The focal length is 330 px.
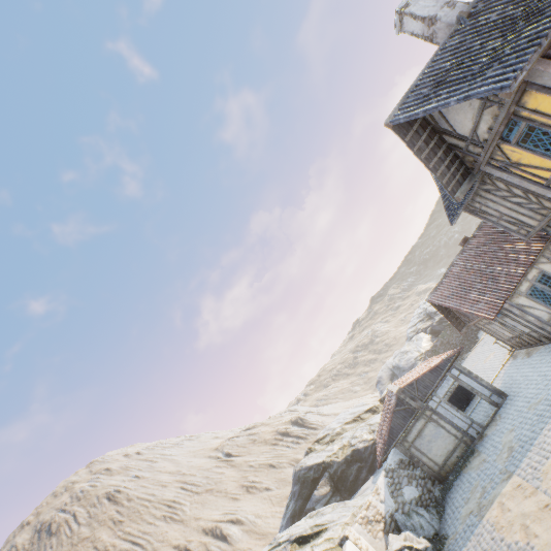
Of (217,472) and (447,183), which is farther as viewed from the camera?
(217,472)

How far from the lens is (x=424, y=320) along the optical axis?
46536 millimetres

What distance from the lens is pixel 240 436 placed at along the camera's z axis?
68.7 m

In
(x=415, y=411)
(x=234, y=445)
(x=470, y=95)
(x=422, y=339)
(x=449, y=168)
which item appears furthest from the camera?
(x=234, y=445)

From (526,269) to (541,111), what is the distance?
1054cm

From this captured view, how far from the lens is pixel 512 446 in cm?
1347

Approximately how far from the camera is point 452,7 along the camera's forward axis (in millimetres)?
11794

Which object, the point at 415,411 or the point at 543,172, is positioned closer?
the point at 543,172

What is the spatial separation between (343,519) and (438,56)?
20124mm

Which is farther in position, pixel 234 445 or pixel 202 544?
pixel 234 445

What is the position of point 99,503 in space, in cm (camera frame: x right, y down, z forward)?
(-3246, 4217, 5855)

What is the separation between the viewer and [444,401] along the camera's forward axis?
1786 centimetres

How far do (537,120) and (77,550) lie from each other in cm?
7273

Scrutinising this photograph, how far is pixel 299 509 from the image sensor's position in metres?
28.1

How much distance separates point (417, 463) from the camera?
1737 cm

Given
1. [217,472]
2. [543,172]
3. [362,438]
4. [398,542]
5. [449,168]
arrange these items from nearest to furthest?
[543,172], [449,168], [398,542], [362,438], [217,472]

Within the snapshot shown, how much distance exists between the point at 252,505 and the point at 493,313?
4422cm

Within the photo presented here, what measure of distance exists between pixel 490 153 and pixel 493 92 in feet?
11.5

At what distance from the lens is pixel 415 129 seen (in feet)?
36.8

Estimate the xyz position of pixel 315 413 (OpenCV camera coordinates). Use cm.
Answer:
(766, 2676, 6232)

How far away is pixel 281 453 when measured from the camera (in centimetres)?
5512

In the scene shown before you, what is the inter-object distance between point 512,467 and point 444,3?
17107 mm

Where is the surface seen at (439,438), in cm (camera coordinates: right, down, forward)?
(885, 885, 1746)
